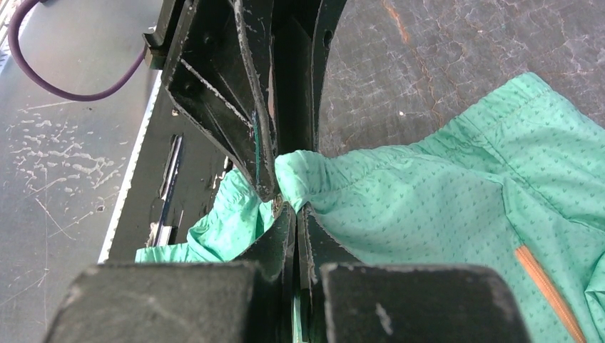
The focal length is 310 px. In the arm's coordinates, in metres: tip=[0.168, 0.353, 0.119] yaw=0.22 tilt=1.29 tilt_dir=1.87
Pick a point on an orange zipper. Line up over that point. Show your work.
Orange zipper: at (528, 261)
Where the gripper would land: (297, 207)
Gap right in the picture ≈ 0.124 m
Gap up in the picture ≈ -0.018 m
Picture right, in the arm's axes = (cos(yaw), sin(yaw)) = (cos(0.22), sin(0.22)) = (0.976, 0.218)
Picture up, in the arm's axes = (-sin(yaw), cos(yaw)) = (-0.218, 0.976)
Move = gap right * picture right + gap up * picture up = 0.124 * (0.976, 0.218) + (-0.018) * (-0.218, 0.976) = (0.125, 0.009) m
Goal = tip + move = (0.168, 0.353) + (0.125, 0.009) = (0.293, 0.362) m
Distance to move = sqrt(0.125^2 + 0.009^2) = 0.125 m
Lined up before moving (within 0.02 m)? 0.125 >= 0.02, so no
